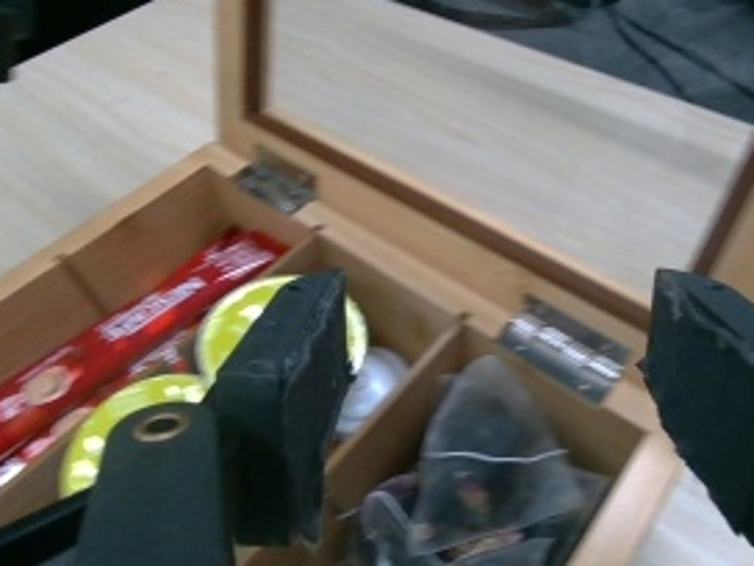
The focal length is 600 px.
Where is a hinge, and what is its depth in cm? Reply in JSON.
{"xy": [569, 350], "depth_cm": 19.3}
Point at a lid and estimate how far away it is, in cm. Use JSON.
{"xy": [586, 173], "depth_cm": 18.6}
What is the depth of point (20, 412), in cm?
20.2
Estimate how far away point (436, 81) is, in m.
0.206
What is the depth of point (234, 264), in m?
0.247
